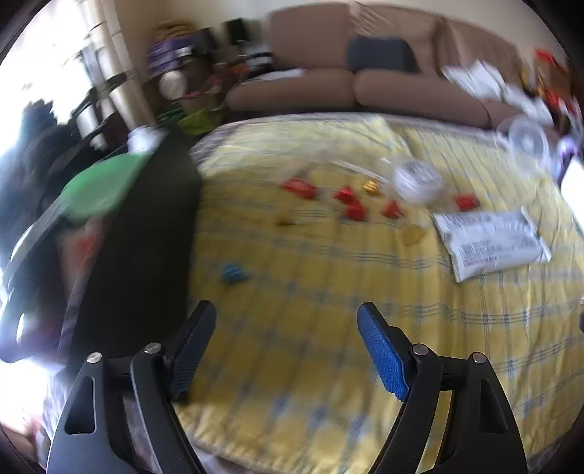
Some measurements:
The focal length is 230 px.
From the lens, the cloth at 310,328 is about 163 mm away.
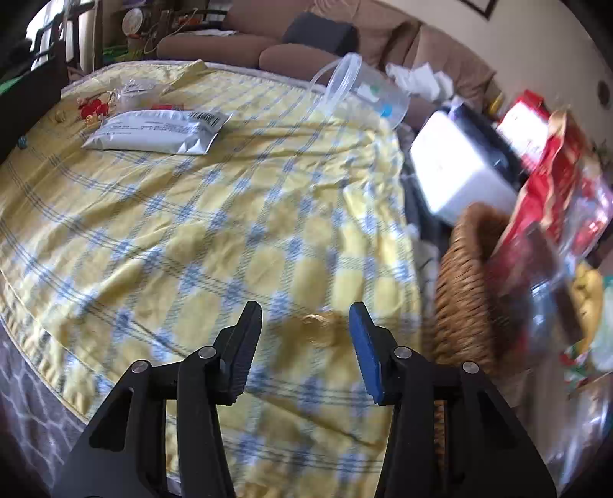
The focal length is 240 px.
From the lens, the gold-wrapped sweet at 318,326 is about 147 mm away.
